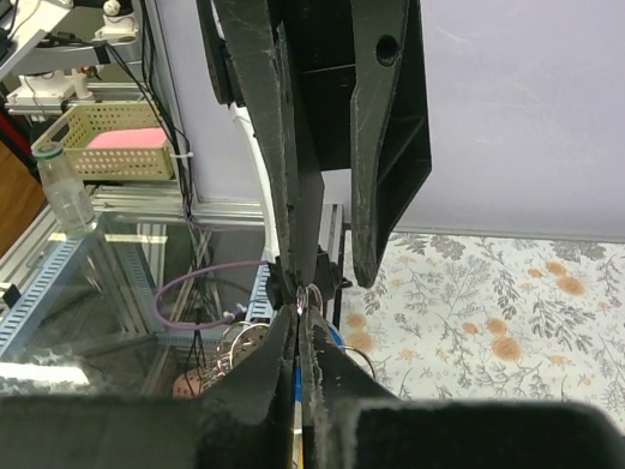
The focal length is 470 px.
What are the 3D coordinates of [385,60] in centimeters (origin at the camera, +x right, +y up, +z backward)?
(2.5, 5.9, -16.3)

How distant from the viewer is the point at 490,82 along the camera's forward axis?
2.407 feet

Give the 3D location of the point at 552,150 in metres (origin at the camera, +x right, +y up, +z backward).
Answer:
(0.400, 0.140, -0.794)

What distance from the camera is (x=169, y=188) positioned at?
3.175 ft

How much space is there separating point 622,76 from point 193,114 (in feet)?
2.20

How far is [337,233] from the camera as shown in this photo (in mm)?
844

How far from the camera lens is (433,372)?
617 millimetres

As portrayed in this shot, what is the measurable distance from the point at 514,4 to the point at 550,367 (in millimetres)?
499

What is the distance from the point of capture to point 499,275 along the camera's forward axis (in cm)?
75.7

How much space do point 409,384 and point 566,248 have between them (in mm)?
404

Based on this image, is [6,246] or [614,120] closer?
[614,120]

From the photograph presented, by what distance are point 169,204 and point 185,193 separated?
2.41 inches

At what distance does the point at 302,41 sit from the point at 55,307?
0.69 metres

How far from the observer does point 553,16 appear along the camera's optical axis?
2.193 feet

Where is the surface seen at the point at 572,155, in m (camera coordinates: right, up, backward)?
(0.435, 0.132, -0.795)

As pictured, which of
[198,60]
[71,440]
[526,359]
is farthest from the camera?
[198,60]

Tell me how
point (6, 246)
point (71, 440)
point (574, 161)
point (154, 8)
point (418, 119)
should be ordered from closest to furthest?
1. point (71, 440)
2. point (418, 119)
3. point (154, 8)
4. point (574, 161)
5. point (6, 246)

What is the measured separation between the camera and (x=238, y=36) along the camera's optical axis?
172 millimetres

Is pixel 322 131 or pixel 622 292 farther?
pixel 622 292

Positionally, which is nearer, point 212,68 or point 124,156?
point 212,68

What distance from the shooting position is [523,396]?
0.59 m

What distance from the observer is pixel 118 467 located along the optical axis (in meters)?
0.03

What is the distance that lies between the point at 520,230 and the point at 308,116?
80.0cm
